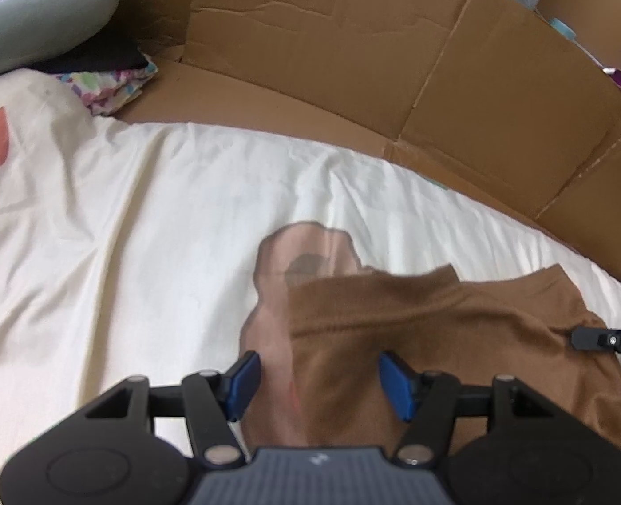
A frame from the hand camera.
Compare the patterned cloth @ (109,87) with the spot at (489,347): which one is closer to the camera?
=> the spot at (489,347)
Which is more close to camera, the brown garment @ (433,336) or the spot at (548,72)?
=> the brown garment @ (433,336)
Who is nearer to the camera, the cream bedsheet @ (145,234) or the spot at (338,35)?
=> the cream bedsheet @ (145,234)
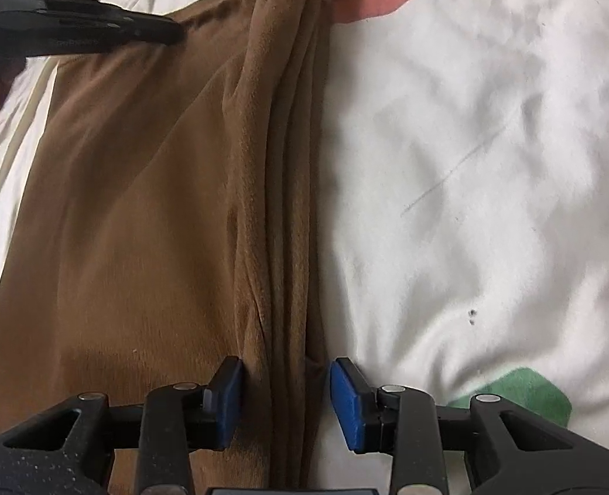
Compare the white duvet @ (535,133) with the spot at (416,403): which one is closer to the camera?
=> the spot at (416,403)
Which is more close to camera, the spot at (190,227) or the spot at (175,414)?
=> the spot at (175,414)
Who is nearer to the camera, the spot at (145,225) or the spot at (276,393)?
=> the spot at (276,393)
